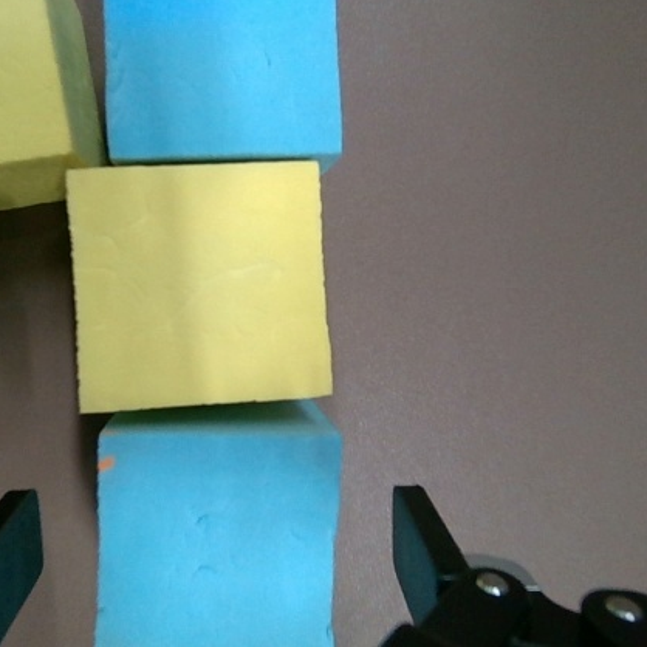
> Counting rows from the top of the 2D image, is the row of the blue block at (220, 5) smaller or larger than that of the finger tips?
The row number is smaller for the blue block at (220, 5).
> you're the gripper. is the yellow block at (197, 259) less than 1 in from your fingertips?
nope
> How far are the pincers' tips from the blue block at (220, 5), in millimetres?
129 mm from the fingertips.
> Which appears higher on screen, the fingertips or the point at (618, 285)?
In the picture, the point at (618, 285) appears higher than the fingertips.
